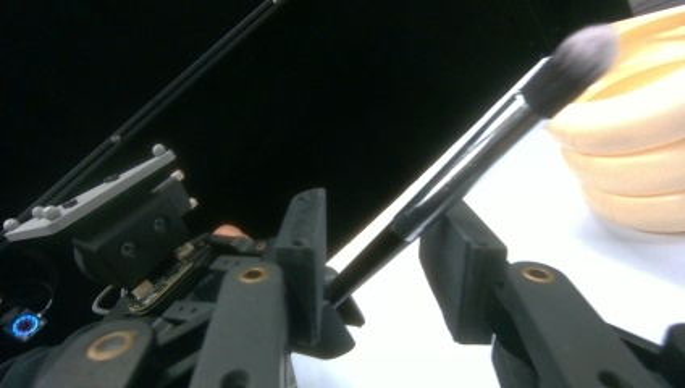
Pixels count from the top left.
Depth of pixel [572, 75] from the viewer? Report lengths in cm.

5.1 centimetres.

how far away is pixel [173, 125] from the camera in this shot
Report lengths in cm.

88.2 centimetres.

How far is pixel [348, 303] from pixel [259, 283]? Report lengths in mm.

63 millimetres.

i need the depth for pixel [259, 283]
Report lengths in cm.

6.9 centimetres.

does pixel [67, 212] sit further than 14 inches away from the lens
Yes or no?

No.

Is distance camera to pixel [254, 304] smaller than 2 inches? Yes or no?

No.

